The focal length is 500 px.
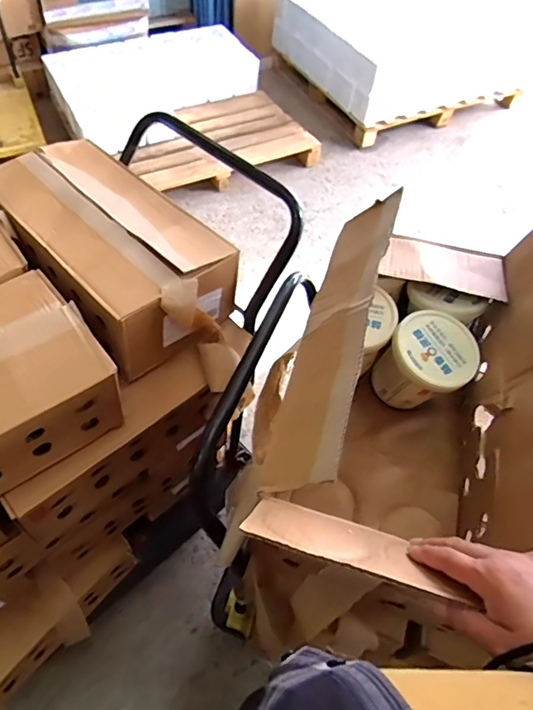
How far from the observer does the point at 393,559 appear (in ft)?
1.535

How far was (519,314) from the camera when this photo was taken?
702mm

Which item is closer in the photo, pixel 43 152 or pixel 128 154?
pixel 43 152

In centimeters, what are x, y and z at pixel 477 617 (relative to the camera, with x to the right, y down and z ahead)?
(16.2, 20.3, 40.3)

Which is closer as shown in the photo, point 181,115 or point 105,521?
point 105,521

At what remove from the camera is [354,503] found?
2.328 feet

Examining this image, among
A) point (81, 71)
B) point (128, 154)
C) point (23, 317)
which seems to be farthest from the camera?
point (81, 71)

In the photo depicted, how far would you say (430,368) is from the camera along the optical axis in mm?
690

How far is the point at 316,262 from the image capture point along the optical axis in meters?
2.110

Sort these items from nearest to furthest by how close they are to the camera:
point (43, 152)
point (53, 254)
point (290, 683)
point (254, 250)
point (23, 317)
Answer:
1. point (290, 683)
2. point (23, 317)
3. point (53, 254)
4. point (43, 152)
5. point (254, 250)

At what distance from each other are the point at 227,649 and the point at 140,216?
106.3cm

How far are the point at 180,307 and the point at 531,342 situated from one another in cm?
48.5

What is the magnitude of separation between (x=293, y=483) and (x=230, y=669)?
3.174 feet

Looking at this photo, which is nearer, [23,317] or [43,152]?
[23,317]

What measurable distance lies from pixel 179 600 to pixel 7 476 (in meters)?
0.796

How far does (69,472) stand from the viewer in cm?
74.6

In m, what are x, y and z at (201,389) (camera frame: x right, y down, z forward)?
(-0.112, 0.058, 0.842)

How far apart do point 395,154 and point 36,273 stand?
216.5 cm

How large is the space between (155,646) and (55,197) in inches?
42.68

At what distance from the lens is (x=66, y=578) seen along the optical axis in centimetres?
101.3

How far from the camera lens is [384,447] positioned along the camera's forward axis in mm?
749

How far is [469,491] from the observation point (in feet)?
2.136

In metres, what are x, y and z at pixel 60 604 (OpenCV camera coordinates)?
(-0.427, 0.515, 1.012)
